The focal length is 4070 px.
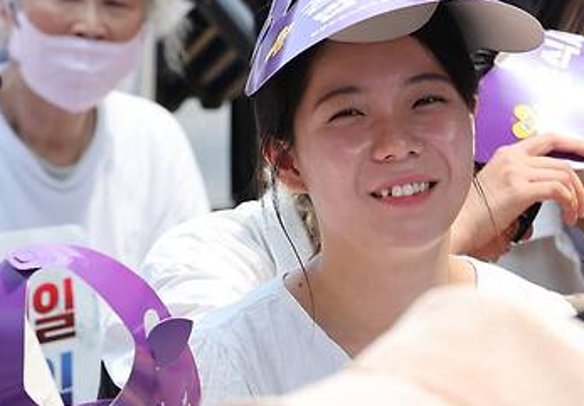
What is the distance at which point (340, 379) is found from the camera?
2.68 meters

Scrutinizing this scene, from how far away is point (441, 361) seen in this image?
8.73 ft

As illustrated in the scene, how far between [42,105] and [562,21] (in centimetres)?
195

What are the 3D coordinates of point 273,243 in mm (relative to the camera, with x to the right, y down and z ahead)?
(-28, 62, 6227)

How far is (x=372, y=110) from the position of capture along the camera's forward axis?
516 cm

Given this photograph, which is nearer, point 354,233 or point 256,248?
point 354,233

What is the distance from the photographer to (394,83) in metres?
5.13

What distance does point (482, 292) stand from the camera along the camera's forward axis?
2797mm

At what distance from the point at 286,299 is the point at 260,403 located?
250cm

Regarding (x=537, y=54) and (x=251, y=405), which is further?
(x=537, y=54)

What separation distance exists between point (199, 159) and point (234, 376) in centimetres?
1003

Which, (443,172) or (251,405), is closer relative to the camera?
(251,405)

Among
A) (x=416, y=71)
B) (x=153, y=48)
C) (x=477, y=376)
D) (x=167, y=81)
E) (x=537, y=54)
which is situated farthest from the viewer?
(x=167, y=81)

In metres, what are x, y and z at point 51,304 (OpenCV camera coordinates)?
(-0.35, 0.15, 5.84)

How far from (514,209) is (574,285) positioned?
510 mm

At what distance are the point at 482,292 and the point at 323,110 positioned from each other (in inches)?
94.5

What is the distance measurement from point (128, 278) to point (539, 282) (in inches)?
68.8

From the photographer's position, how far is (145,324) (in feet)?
15.4

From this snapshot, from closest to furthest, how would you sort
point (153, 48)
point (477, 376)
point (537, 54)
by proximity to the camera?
point (477, 376)
point (537, 54)
point (153, 48)

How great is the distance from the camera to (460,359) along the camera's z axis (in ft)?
8.70

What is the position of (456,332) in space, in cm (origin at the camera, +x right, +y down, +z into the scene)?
(11, 9, 268)

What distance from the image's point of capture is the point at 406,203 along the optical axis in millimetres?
5152

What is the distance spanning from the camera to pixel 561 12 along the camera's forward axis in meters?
6.75
